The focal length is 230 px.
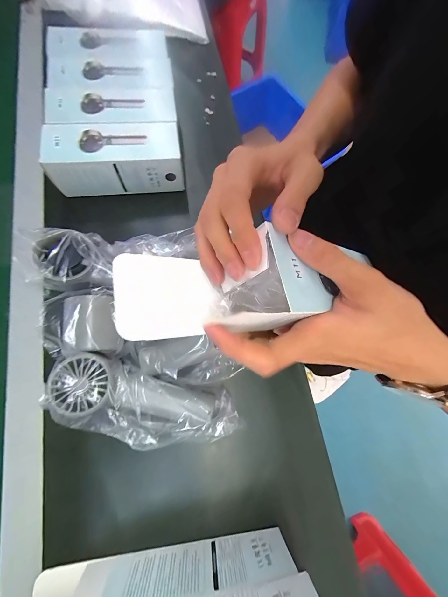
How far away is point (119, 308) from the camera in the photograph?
135 mm

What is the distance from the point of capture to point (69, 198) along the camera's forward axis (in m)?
0.323

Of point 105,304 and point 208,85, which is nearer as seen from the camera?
point 105,304

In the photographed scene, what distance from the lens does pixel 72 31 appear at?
12.77 inches

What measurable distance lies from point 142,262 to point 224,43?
1.379m

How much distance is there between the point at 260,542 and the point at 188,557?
0.229ft

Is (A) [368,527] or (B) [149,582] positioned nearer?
(B) [149,582]

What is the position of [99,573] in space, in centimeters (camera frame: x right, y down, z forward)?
(-11.2, 24.9, 20.9)

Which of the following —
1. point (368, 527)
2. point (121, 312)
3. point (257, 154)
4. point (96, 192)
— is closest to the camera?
point (121, 312)

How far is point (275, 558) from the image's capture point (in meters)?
0.206

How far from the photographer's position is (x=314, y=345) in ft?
0.462

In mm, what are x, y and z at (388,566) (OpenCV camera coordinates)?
(499, 813, 700)

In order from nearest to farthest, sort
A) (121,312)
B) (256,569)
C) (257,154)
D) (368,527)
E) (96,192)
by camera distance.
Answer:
1. (121,312)
2. (257,154)
3. (256,569)
4. (96,192)
5. (368,527)

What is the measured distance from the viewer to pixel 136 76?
319mm

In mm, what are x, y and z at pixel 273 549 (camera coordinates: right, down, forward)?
(46, 234, 215)

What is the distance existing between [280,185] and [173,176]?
19.9 cm

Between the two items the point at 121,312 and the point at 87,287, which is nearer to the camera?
the point at 121,312

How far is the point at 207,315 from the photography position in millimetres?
162

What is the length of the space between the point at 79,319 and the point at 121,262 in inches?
4.73

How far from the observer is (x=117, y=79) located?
0.315 meters

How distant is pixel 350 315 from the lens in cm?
14.1

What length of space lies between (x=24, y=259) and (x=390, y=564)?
3.935 ft

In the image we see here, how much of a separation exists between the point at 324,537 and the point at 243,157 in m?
0.382
